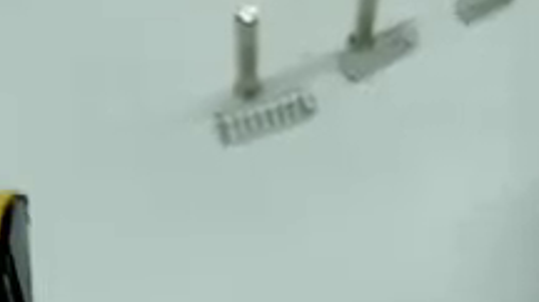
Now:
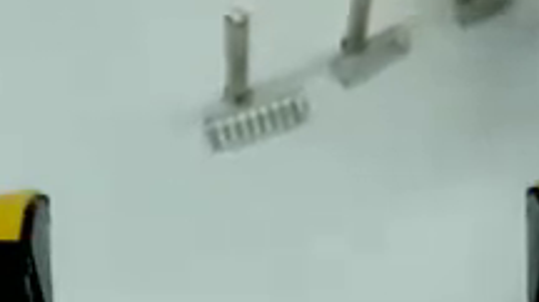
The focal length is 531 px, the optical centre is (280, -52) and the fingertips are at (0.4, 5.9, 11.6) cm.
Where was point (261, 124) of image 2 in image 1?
[269, 119]
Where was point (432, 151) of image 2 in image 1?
[438, 146]
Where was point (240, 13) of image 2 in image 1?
[250, 13]
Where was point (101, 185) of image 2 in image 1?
[106, 183]
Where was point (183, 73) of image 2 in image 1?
[190, 69]
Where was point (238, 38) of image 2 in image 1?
[247, 36]
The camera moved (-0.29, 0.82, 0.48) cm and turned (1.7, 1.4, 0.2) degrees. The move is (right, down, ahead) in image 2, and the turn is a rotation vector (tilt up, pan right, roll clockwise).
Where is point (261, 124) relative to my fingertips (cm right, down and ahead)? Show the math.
In image 1: (269, 119)
Lens distortion: small
With the camera's turn undone = (269, 119) rotated by (-1.7, -1.4, -0.2) degrees = (256, 137)
Parallax in y = 137 - 124 = 13 px
Pixels from centre = 137 - (-52) = 189 px
Depth = (focal length * move down - pixels from centre * move ahead) / parallax = (531 * 0.82 - 189 * 0.48) / 13 = (435.42 - 90.72) / 13 = 344.7 / 13 = 26.5 cm
Right of the camera: about -1.0 cm
Down from the camera: about 9.2 cm
From the fingertips = (right, down, depth) - fingertips = (-1.0, 9.2, 26.5) - (0.4, 5.9, 11.6) = (-1.4, 3.3, 14.9) cm
Would the fingertips close on that exact spot? no
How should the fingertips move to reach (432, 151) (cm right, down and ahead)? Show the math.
In image 1: (438, 146)
Lens distortion: too large to triangulate
Depth by eye: about 25.1 cm
Right of the camera: about 7.8 cm
Down from the camera: about 10.4 cm
From the fingertips = (right, down, depth) - fingertips = (7.8, 10.4, 25.1) - (0.4, 5.9, 11.6) = (7.4, 4.5, 13.5) cm
Would the fingertips close on that exact spot? no
